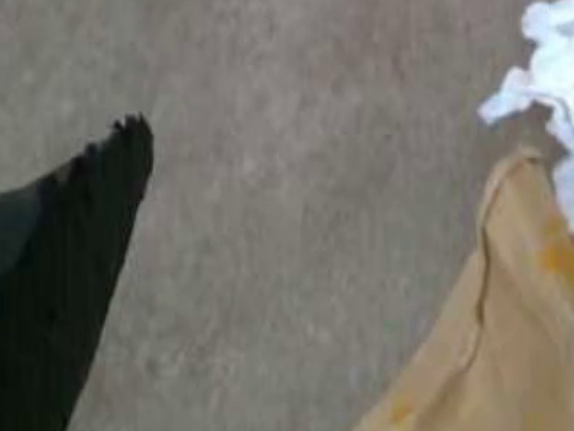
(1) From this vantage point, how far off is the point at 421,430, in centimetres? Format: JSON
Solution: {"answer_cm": 31.0}
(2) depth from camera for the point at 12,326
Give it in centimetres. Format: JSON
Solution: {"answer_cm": 9.0}
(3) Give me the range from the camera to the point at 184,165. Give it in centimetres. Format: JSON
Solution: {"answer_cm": 44.0}
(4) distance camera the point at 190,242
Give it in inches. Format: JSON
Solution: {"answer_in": 17.2}
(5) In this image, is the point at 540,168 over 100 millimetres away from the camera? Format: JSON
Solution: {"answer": true}
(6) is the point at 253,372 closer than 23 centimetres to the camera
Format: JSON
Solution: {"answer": false}
